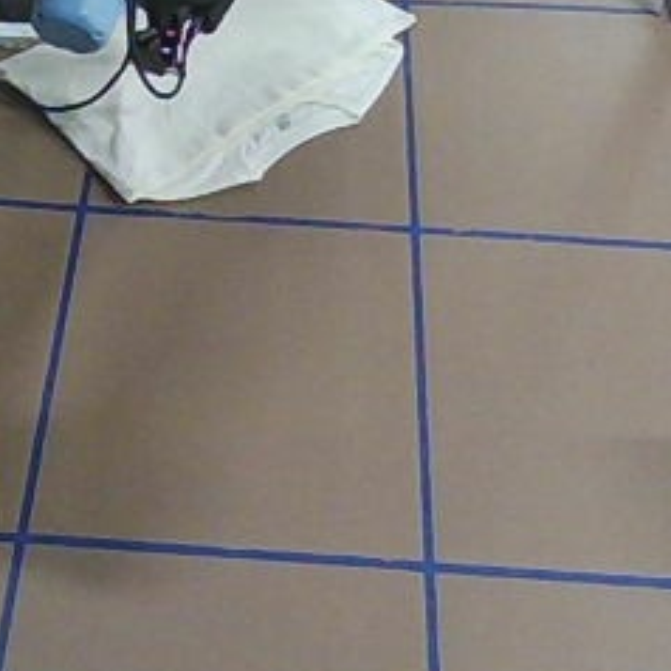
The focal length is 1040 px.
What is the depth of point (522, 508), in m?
1.037
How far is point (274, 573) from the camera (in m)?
1.000
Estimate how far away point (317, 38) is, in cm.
140.5
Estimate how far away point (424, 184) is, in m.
1.272
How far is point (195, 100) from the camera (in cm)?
134.5
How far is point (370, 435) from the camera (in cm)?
108.5
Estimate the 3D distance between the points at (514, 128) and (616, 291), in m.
0.258
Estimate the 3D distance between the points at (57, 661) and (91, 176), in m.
0.566
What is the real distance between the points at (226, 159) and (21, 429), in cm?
42.0
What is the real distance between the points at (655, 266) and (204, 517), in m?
0.601
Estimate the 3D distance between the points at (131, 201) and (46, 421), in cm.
29.8
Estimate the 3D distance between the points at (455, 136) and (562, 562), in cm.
54.3
